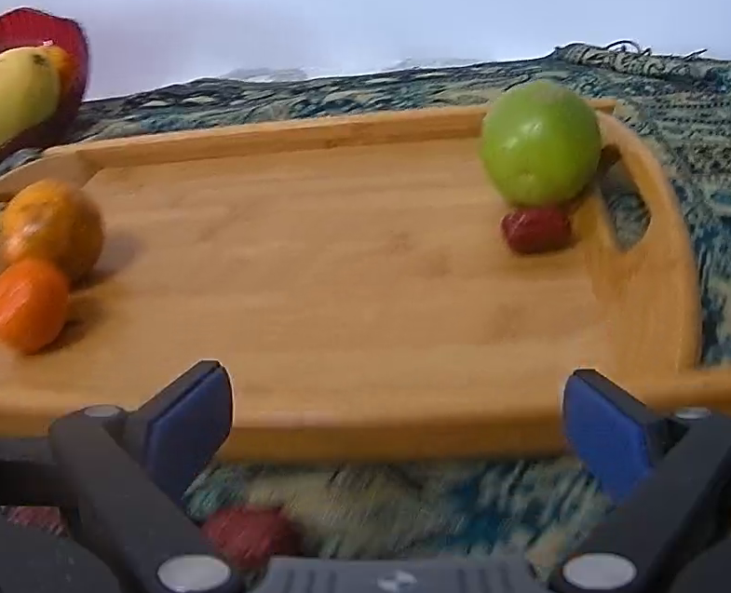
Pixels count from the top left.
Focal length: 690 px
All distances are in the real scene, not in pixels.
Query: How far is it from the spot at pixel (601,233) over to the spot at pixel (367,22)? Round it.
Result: around 47 cm
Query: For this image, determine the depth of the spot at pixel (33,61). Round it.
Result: around 49 cm
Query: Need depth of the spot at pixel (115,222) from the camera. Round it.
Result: around 37 cm
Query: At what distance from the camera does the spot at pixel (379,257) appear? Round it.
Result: around 31 cm
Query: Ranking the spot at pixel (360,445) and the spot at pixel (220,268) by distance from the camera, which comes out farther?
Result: the spot at pixel (220,268)
